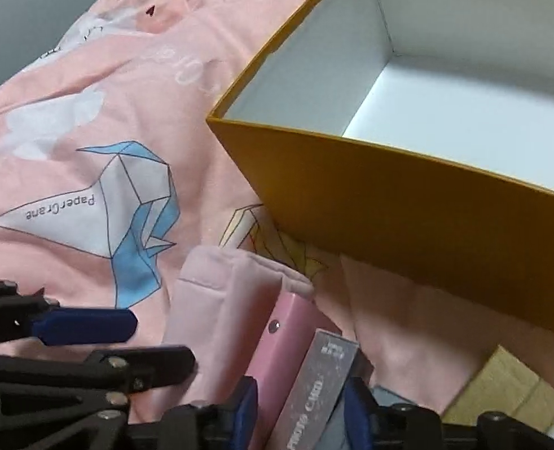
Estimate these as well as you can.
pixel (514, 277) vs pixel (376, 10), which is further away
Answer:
pixel (376, 10)
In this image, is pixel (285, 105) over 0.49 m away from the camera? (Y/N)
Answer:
N.
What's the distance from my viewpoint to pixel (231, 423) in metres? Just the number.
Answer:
0.091
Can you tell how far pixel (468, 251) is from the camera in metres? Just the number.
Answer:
0.183
